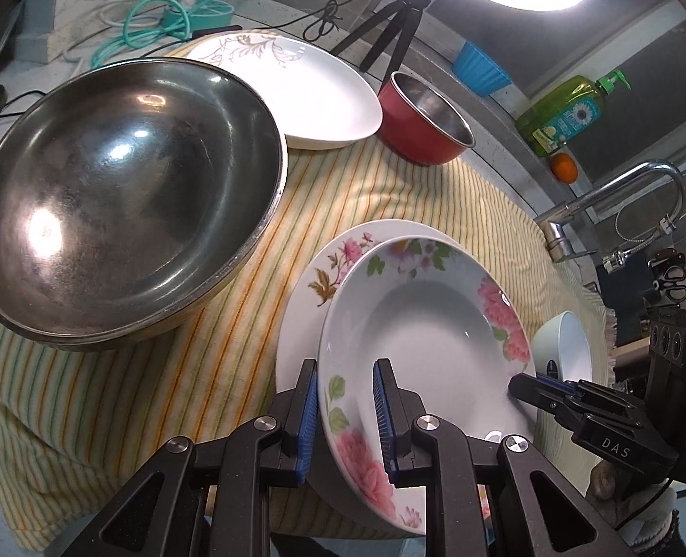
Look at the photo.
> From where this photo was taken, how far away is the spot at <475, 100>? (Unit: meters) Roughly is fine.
0.40 m.
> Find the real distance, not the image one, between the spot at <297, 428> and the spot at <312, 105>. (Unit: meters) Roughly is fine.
0.26 m.
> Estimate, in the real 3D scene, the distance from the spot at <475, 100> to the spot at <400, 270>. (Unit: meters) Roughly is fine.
0.43 m.
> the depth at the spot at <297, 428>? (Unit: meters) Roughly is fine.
0.07 m.
